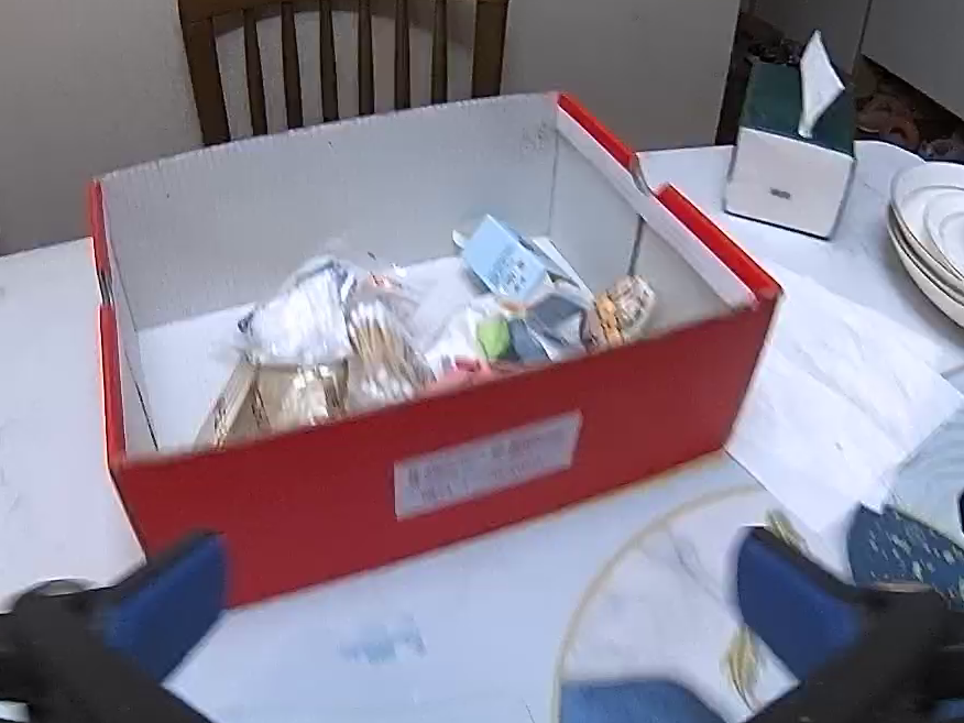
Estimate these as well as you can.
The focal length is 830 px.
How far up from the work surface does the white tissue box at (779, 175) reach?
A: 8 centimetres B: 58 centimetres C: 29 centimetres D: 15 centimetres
A: 8 centimetres
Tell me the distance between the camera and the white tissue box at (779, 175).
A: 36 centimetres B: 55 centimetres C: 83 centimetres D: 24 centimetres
B: 55 centimetres
